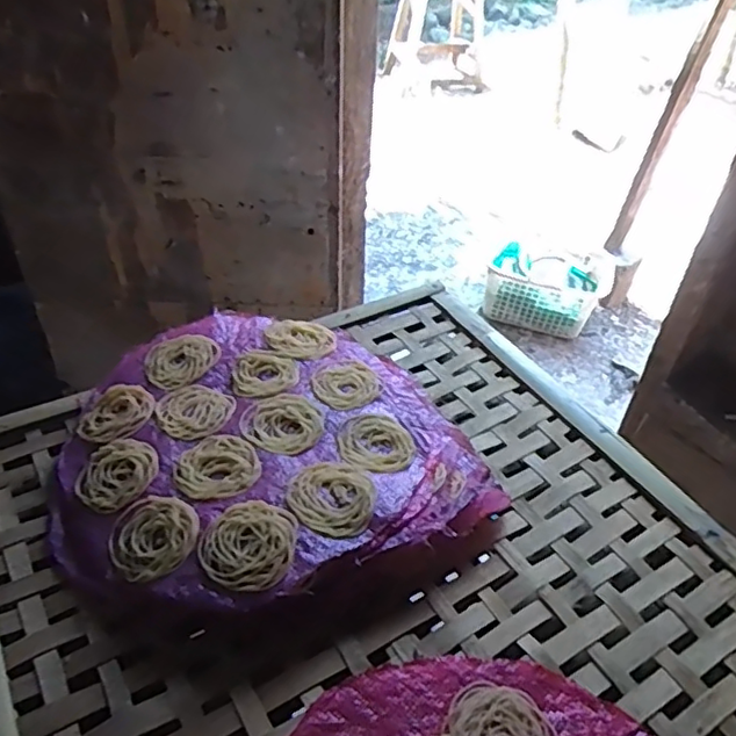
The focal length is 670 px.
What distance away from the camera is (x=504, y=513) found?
631mm

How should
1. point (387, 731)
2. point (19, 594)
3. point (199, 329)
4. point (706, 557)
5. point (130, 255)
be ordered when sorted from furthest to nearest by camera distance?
point (130, 255), point (199, 329), point (706, 557), point (19, 594), point (387, 731)

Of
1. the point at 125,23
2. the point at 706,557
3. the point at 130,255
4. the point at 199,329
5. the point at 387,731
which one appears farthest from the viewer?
the point at 130,255

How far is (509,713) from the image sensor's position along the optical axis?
485mm

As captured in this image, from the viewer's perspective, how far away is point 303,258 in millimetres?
1431

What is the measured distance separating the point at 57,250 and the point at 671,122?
5.808ft

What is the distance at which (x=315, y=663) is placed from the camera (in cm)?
50.8

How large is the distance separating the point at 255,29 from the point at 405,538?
3.110ft

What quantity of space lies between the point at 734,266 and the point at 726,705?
0.56 metres

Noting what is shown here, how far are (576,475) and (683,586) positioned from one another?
13.4 centimetres

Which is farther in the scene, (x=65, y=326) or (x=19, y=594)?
(x=65, y=326)

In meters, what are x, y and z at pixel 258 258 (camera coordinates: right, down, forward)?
(-0.236, -0.235, 1.436)

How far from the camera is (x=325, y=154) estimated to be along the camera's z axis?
130.0cm

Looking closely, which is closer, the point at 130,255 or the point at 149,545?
the point at 149,545

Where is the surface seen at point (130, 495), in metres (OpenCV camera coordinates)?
(-0.203, 0.109, 0.562)

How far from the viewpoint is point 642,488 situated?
2.130 ft

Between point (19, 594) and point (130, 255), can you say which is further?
point (130, 255)

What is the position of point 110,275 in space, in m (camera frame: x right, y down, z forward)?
(-0.561, -0.201, 1.446)

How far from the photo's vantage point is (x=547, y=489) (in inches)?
25.50

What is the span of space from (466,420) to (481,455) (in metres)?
0.05

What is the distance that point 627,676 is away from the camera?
0.52 m

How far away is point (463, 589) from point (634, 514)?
0.18 meters

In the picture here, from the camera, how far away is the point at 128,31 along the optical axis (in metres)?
1.09
